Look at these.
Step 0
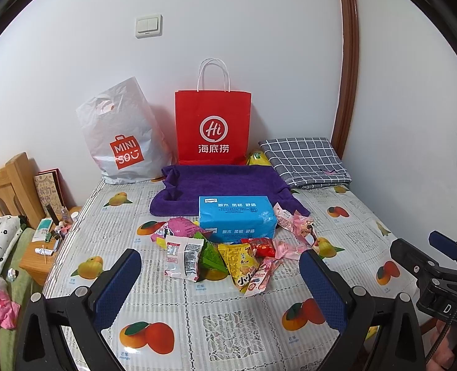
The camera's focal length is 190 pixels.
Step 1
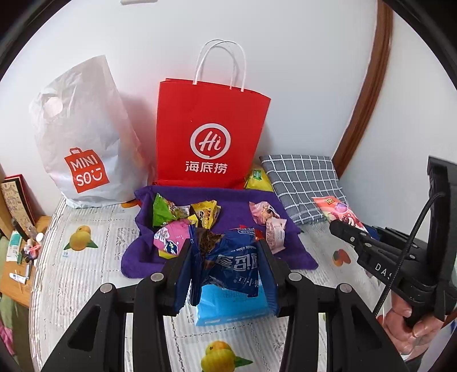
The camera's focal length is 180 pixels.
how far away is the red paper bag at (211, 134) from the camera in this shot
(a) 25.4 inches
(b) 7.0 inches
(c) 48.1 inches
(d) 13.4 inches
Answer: (d)
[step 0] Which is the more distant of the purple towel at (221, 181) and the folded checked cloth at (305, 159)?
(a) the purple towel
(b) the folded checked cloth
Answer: (b)
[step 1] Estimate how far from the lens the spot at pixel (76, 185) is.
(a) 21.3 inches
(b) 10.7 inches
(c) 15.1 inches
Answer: (b)
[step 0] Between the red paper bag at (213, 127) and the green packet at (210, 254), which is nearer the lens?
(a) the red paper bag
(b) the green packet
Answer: (b)
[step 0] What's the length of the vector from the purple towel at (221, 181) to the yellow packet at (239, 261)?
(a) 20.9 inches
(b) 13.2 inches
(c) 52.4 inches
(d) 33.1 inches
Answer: (b)
